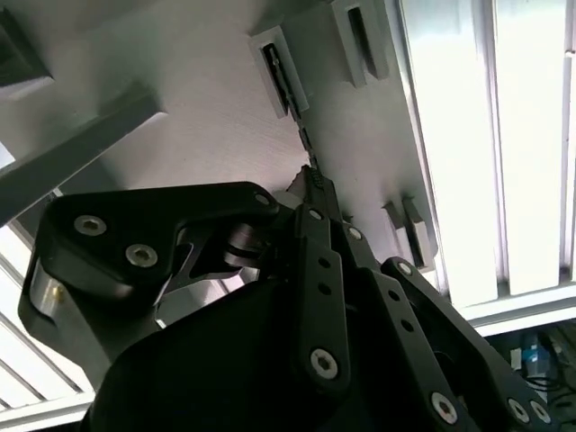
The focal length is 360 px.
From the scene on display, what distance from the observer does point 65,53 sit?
6.57 inches

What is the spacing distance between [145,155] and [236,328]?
0.477 ft

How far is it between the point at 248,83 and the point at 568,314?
271 mm

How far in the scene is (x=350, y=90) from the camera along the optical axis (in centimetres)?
17.3

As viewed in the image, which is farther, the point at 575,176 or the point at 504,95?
the point at 575,176

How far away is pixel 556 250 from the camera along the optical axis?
225mm

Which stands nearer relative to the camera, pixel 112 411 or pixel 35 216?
pixel 112 411

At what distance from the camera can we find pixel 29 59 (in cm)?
16.3

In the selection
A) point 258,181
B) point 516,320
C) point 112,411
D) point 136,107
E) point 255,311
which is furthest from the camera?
point 516,320

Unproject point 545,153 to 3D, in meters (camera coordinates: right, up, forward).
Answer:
(0.141, 0.033, 0.192)

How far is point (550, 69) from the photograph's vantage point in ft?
0.559

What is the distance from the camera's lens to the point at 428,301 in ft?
0.363

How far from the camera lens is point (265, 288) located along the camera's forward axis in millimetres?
87

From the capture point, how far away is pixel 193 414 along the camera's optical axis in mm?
55

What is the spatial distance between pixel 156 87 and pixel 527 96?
0.185 metres

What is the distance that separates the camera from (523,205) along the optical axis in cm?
20.9

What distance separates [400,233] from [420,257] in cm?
2.4

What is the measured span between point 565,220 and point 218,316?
0.232 m

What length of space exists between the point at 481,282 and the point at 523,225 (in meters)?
0.048

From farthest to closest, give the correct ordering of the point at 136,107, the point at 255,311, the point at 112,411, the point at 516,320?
the point at 516,320
the point at 136,107
the point at 255,311
the point at 112,411

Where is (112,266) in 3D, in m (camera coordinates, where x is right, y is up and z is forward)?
(-0.035, -0.011, 0.071)

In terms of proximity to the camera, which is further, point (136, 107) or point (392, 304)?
point (136, 107)

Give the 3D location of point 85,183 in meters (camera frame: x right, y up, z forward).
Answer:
(-0.100, 0.015, 0.177)
